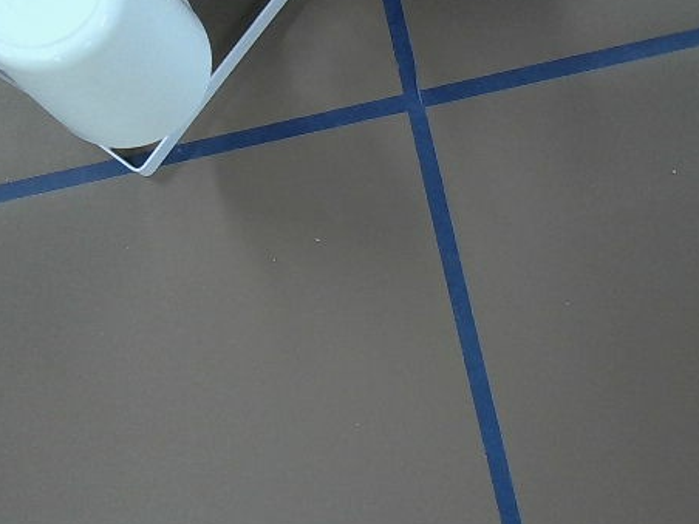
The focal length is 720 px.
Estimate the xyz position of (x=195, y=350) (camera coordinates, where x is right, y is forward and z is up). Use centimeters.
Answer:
(-8.2, 39.0, -4.7)

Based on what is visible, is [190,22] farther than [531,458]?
No

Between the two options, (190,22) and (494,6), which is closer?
(190,22)

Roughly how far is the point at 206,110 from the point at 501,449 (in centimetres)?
24.2

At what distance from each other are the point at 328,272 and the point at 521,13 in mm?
178

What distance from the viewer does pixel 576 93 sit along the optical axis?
0.385 m

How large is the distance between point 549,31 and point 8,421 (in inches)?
14.24

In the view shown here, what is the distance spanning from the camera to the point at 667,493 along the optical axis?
14.48 inches

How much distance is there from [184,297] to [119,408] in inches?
2.69

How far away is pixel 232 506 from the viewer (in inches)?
15.07

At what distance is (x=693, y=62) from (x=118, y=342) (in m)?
0.345

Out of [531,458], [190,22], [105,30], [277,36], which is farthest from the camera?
[277,36]

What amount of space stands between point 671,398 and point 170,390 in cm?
26.3

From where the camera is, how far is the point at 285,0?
1.300 feet

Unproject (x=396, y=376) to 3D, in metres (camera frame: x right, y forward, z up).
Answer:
(0.025, 0.381, -0.060)

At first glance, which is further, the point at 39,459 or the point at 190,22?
the point at 39,459

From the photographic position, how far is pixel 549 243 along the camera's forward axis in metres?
0.380

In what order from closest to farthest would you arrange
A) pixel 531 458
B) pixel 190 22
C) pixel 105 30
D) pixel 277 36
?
pixel 105 30 → pixel 190 22 → pixel 531 458 → pixel 277 36

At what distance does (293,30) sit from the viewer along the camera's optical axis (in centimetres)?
39.8

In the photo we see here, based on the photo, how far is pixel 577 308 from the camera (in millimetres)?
377

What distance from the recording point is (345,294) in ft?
1.266

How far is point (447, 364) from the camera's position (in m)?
0.380

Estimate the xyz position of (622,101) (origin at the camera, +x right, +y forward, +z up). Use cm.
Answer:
(14.7, 38.2, 8.7)
